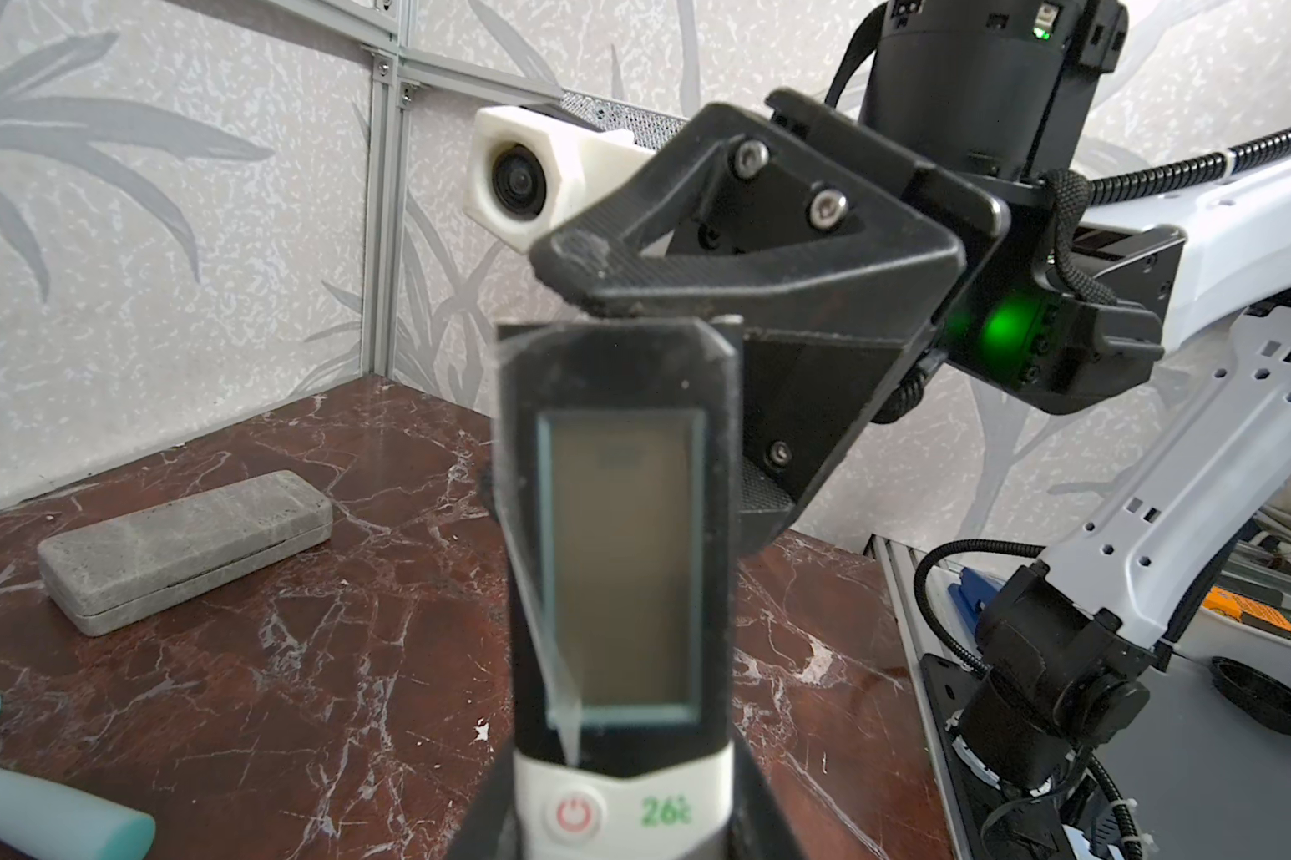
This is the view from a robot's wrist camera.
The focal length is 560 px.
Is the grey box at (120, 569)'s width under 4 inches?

yes

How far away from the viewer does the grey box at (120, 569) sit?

13.8 inches

